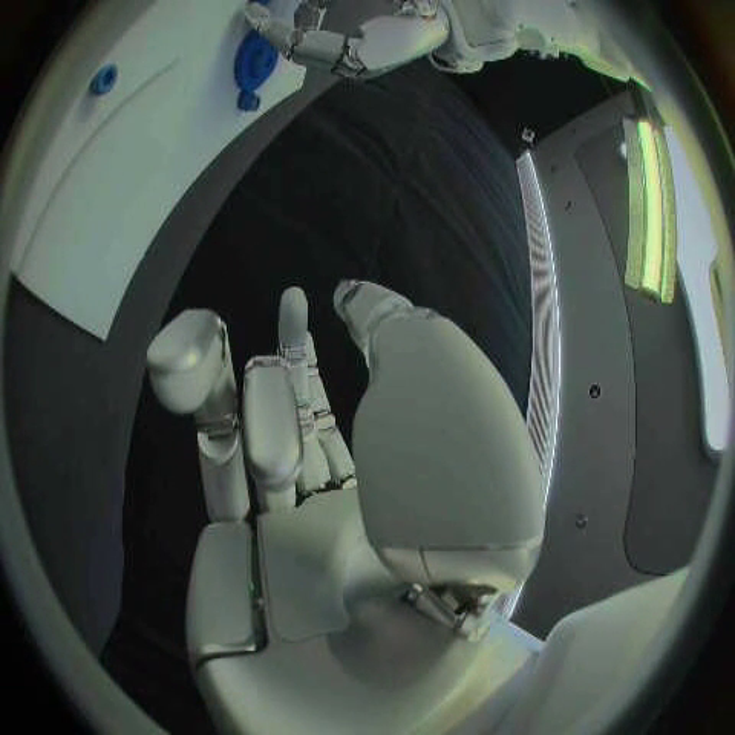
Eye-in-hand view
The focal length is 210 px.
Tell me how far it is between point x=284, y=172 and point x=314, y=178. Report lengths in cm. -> 4.9 centimeters
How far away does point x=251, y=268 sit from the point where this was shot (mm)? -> 230 millimeters
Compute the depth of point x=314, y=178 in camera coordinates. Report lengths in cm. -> 26.6 centimeters
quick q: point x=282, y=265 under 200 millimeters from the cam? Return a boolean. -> false
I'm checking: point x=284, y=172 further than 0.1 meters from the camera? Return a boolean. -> true
